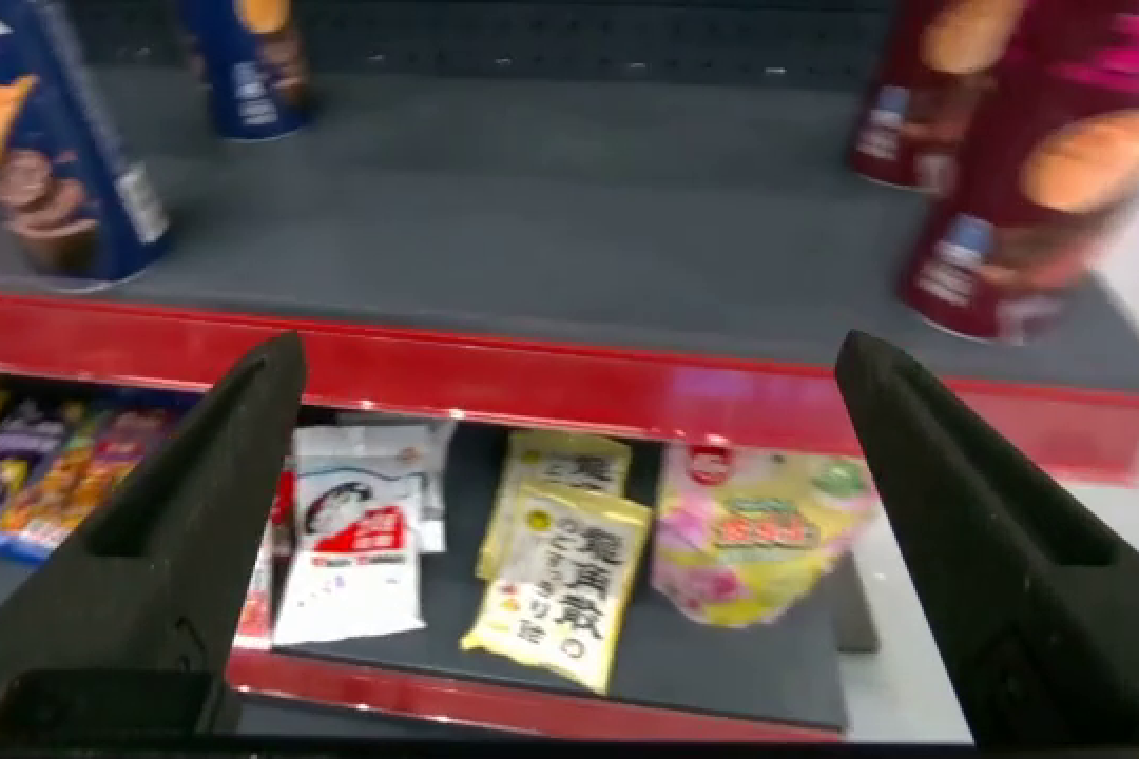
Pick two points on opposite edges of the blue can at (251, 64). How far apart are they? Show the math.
Actual size ~ 6.4 cm
Endpoints: (199, 73), (301, 56)
Apparent size = sqrt((301 - 199)**2 + (73 - 56)**2) = 103 px
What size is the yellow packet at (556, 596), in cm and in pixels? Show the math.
Actual size ~ 18.0 cm
Endpoints: (534, 664), (590, 492)
Apparent size = sqrt((590 - 534)**2 + (664 - 492)**2) = 181 px
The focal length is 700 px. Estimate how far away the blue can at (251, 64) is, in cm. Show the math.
Depth = focal length * actual size / apparent size = 700 * 6.4 / 103 = 43.5 cm
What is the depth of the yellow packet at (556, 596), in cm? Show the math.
Depth = focal length * actual size / apparent size = 700 * 18.0 / 181 = 69.6 cm
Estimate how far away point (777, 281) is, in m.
0.331
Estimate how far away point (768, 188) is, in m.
0.402
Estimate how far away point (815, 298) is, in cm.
32.2
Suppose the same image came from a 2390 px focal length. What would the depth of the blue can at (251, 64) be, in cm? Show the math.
Depth = focal length * actual size / apparent size = 2390 * 6.4 / 103 = 148.5 cm
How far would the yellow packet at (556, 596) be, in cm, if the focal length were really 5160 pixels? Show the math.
Depth = focal length * actual size / apparent size = 5160 * 18.0 / 181 = 513.1 cm
